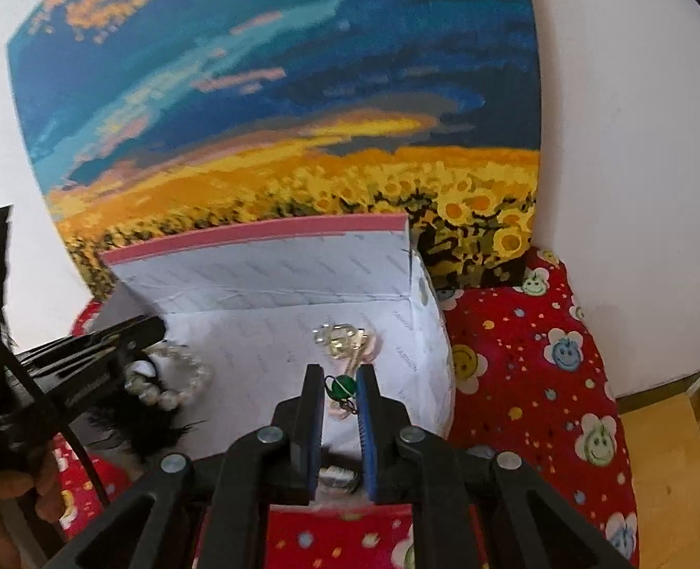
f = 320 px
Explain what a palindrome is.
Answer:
A palindrome is a word or phrase that reads the same forwards and backwards, such as "level".
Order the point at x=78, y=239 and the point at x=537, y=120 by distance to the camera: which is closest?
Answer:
The point at x=537, y=120
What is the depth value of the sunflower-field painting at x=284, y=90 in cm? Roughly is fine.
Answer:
Roughly 17 centimeters
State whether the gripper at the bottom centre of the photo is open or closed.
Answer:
Slightly open
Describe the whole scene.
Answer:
An open box with a pale interior holds a few small items, including a pearly bracelet, something black and fluffy, and a small green piece near the tips of a dark gripper. Another dark gripper-like tool reaches in from the left, with a hand partly visible below it. Behind the box stands a painting of yellow flowers under a blue sky, and a red patterned cloth lies underneath.
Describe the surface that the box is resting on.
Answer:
The box rests on a red cloth printed with smiling flowers.
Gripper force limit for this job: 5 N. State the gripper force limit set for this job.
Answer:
5 N
